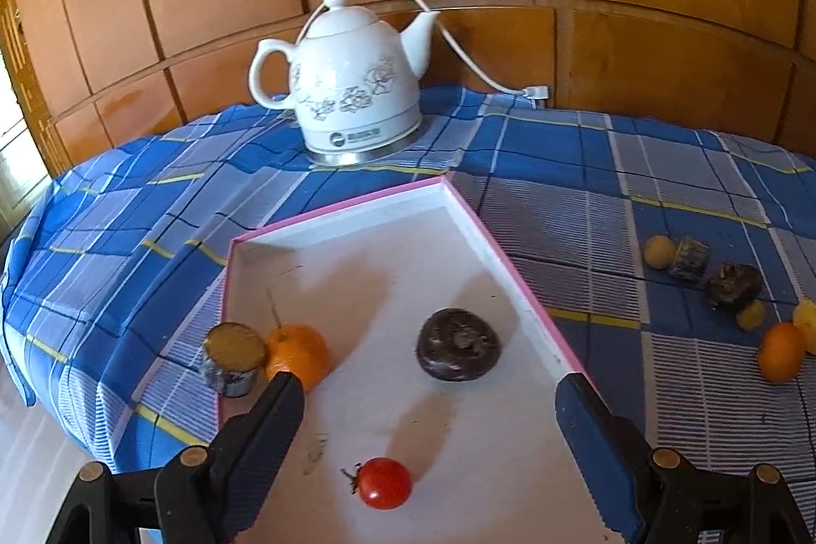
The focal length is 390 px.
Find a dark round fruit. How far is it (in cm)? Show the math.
Location: (457, 347)
Endpoints: (416, 344), (500, 344)
Size in the image = 500 - 416 = 84 px
True size ~ 4.6 cm
Distance = focal length * true size / size in the image = 390 * 4.6 / 84 = 21.4 cm
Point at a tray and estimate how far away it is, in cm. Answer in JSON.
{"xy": [500, 534], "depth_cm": 15.2}
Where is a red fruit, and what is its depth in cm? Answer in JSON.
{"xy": [384, 485], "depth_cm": 15.6}
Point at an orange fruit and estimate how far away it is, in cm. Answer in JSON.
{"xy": [295, 347], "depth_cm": 20.4}
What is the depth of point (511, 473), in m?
0.173
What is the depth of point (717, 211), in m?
0.313
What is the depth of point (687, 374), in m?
0.200
